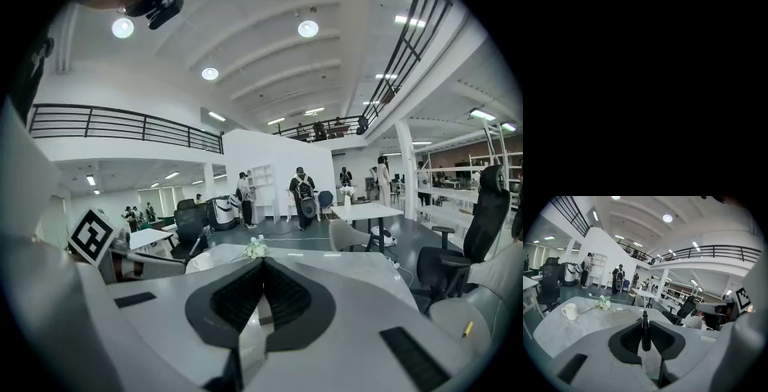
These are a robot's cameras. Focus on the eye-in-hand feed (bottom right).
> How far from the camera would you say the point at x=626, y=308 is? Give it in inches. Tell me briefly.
The camera sees the point at x=626, y=308 at a depth of 22.2 in.
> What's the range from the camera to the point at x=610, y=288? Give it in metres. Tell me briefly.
The estimated depth of the point at x=610, y=288 from the camera is 3.505 m.
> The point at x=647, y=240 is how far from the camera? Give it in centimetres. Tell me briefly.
From the viewpoint of this photo, the point at x=647, y=240 is 574.5 cm away.
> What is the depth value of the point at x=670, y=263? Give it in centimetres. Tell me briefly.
The point at x=670, y=263 appears at a camera distance of 324.5 cm.
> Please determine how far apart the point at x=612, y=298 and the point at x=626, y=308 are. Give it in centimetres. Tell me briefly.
Between the point at x=612, y=298 and the point at x=626, y=308, the distance is 217.0 cm.
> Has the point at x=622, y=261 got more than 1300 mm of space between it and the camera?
yes
